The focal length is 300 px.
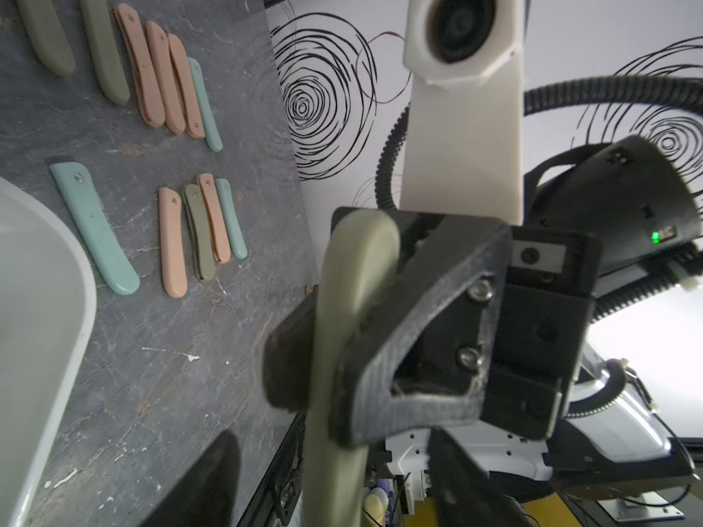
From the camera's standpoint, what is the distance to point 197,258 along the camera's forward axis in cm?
31.4

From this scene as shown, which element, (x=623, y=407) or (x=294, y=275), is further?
(x=294, y=275)

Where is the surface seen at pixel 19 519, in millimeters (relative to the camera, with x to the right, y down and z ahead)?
(-133, 96, 110)

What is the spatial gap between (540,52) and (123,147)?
0.720m

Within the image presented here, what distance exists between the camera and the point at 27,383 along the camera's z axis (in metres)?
0.136

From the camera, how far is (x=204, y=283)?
325mm

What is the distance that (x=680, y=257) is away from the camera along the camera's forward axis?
0.543 feet

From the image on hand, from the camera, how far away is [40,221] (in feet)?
0.444

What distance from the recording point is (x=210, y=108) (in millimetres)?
367

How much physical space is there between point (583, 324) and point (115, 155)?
32.6 cm

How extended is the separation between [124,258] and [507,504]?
0.275 meters

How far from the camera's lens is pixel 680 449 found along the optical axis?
1.018 feet

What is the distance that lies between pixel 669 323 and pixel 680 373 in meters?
0.111

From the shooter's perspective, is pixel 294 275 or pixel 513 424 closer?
pixel 513 424

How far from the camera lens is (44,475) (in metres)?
0.169

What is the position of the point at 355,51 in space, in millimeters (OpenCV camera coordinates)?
(6, -417, 653)
